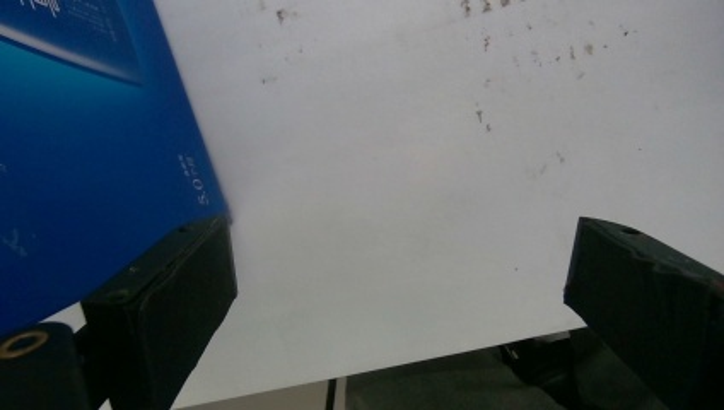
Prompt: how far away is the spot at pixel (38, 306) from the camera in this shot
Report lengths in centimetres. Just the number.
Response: 11.9

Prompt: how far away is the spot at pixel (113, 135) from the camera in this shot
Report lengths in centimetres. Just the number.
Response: 17.2

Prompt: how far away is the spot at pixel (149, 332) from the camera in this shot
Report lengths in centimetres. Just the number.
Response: 6.3

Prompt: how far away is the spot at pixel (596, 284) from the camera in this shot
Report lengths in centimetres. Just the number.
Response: 8.2

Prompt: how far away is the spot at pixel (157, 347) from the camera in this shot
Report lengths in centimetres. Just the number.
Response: 6.6

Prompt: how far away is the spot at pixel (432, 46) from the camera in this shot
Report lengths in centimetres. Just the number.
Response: 23.6

